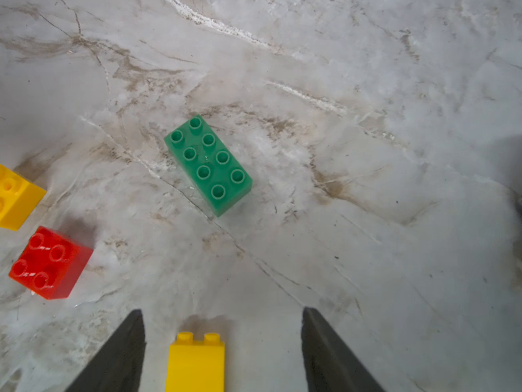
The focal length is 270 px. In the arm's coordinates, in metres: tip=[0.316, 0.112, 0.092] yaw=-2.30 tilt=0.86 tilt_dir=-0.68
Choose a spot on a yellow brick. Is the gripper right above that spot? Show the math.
Yellow brick: pixel (5, 197)
Where the gripper would land: (233, 310)
Gap right in the picture ≈ -0.152 m
Gap up in the picture ≈ 0.064 m
Picture right, in the arm's axes = (cos(yaw), sin(yaw)) = (cos(-2.30), sin(-2.30)) = (-0.666, -0.746)
Picture up, in the arm's axes = (-sin(yaw), cos(yaw)) = (0.746, -0.666)
Move = gap right × picture right + gap up × picture up = -0.152 × (-0.666, -0.746) + 0.064 × (0.746, -0.666) = (0.149, 0.071) m
Target = tip + move = (0.316, 0.112) + (0.149, 0.071) = (0.465, 0.183) m
Length of the move = √(0.149² + 0.071²) = 0.165 m
Lined up (within 0.02 m)? 0.165 ≥ 0.02, so no
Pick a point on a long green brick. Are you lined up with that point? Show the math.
Long green brick: pixel (210, 165)
Where the gripper would land: (233, 310)
Gap right in the picture ≈ -0.014 m
Gap up in the picture ≈ 0.085 m
Picture right, in the arm's axes = (cos(yaw), sin(yaw)) = (cos(-2.30), sin(-2.30)) = (-0.666, -0.746)
Picture up, in the arm's axes = (-sin(yaw), cos(yaw)) = (0.746, -0.666)
Move = gap right × picture right + gap up × picture up = -0.014 × (-0.666, -0.746) + 0.085 × (0.746, -0.666) = (0.073, -0.046) m
Target = tip + move = (0.316, 0.112) + (0.073, -0.046) = (0.389, 0.066) m
Length of the move = √(0.073² + (-0.046)²) = 0.086 m
Lined up (within 0.02 m)? 0.086 ≥ 0.02, so no
